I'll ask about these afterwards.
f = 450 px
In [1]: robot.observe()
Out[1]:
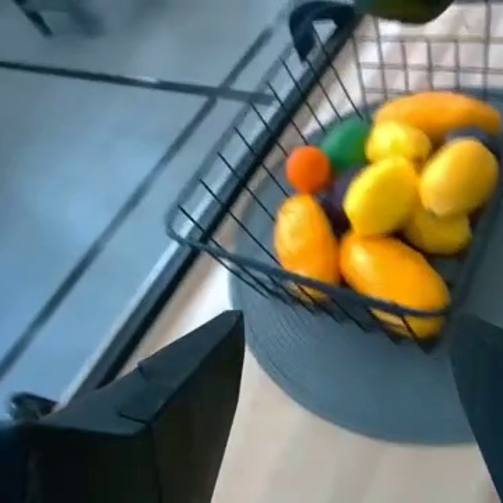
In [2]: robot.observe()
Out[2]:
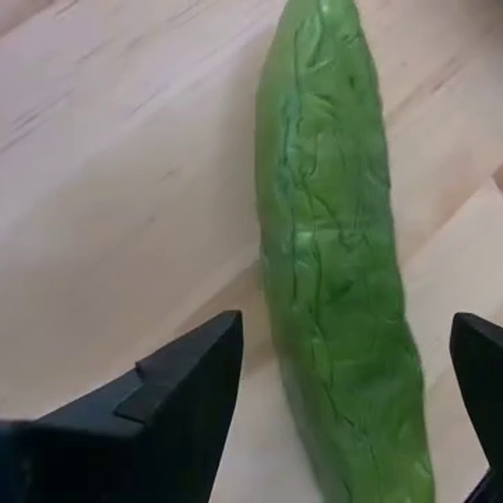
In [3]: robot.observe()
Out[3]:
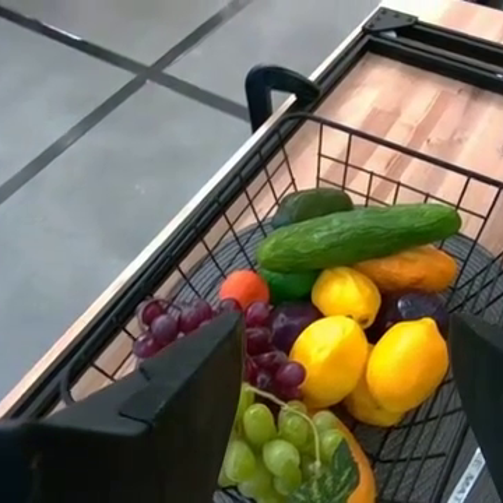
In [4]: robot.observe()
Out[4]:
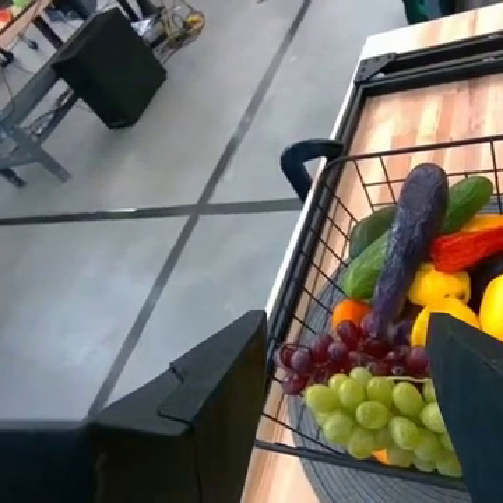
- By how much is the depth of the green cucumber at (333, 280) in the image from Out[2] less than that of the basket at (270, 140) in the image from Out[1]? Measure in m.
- 0.420 m
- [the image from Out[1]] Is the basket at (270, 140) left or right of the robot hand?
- left
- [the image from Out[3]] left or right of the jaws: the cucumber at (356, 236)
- right
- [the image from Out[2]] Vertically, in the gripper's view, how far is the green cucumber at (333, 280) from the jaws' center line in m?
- up: 0.014 m
